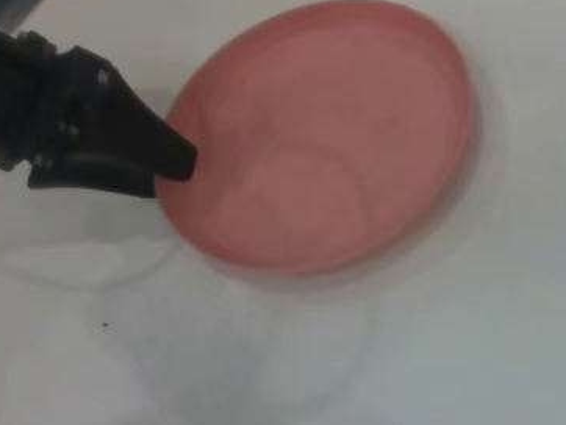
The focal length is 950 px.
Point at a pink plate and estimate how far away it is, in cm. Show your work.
Position in the image: (327, 122)
Opposite edges: (165, 213), (463, 64)
Apparent size = sqrt((463 - 165)^2 + (213 - 64)^2) = 333 px
Physical size ≈ 20.8 cm
Depth = focal length * physical size / apparent size = 950 * 20.8 / 333 = 59.3 cm
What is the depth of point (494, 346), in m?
0.503
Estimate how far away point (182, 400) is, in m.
0.542
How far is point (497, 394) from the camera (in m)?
0.489
